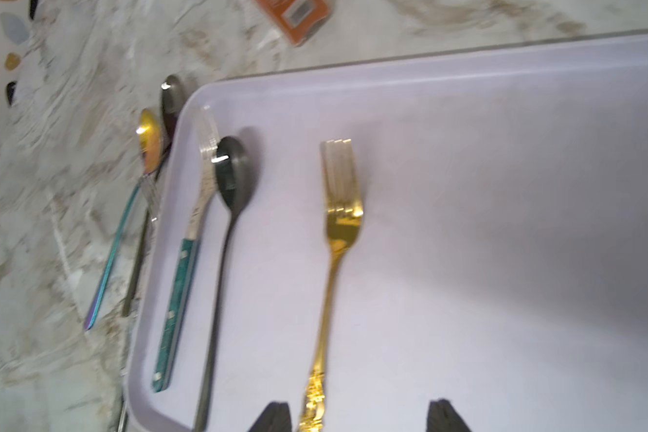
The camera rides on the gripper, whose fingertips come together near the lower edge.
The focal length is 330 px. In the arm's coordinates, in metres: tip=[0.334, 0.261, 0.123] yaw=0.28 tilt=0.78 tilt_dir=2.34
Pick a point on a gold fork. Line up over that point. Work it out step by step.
Gold fork: at (342, 189)
Spot straight below the gripper: (437, 365)
Error right in the picture ~ -0.057 m
Error up in the picture ~ 0.100 m
Picture right, in the arm's axes = (cos(yaw), sin(yaw)) = (cos(0.28), sin(0.28)) = (0.961, 0.276)
Picture up, in the arm's axes = (-sin(yaw), cos(yaw)) = (-0.276, 0.961)
Move = error right * picture right + error up * picture up = -0.057 * (0.961, 0.276) + 0.100 * (-0.276, 0.961) = (-0.082, 0.080) m
Goal = tip + move = (0.334, 0.261) + (-0.082, 0.080) = (0.252, 0.341) m
Distance to move = sqrt((-0.082)**2 + 0.080**2) = 0.115 m
Lined up before the move (within 0.02 m)? 0.115 >= 0.02, so no
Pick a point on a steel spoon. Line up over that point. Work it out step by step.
Steel spoon: at (232, 161)
Spot straight below the gripper: (437, 365)
Error right in the picture ~ -0.140 m
Error up in the picture ~ 0.127 m
Picture right, in the arm's axes = (cos(yaw), sin(yaw)) = (cos(0.28), sin(0.28)) = (0.961, 0.276)
Picture up, in the arm's axes = (-sin(yaw), cos(yaw)) = (-0.276, 0.961)
Move = error right * picture right + error up * picture up = -0.140 * (0.961, 0.276) + 0.127 * (-0.276, 0.961) = (-0.170, 0.083) m
Goal = tip + move = (0.334, 0.261) + (-0.170, 0.083) = (0.164, 0.344) m
Distance to move = sqrt((-0.170)**2 + 0.083**2) = 0.189 m
Lined up before the move (within 0.02 m)? 0.189 >= 0.02, so no
